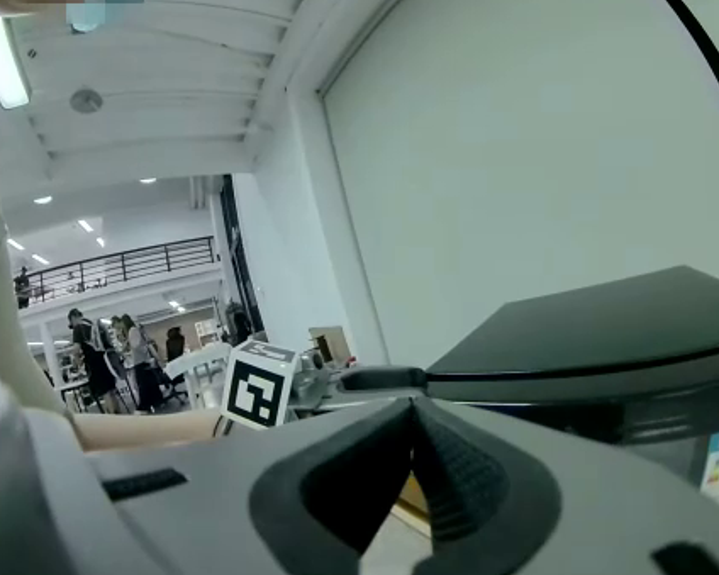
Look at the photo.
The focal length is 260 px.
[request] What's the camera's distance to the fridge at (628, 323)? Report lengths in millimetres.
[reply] 184
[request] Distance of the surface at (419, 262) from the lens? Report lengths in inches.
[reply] 47.8
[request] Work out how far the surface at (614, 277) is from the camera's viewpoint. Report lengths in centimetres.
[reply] 54.4
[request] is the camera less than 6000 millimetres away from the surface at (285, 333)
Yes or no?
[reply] Yes
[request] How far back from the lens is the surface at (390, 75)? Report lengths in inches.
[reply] 42.0
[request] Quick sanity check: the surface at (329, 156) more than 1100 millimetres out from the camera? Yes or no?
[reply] Yes
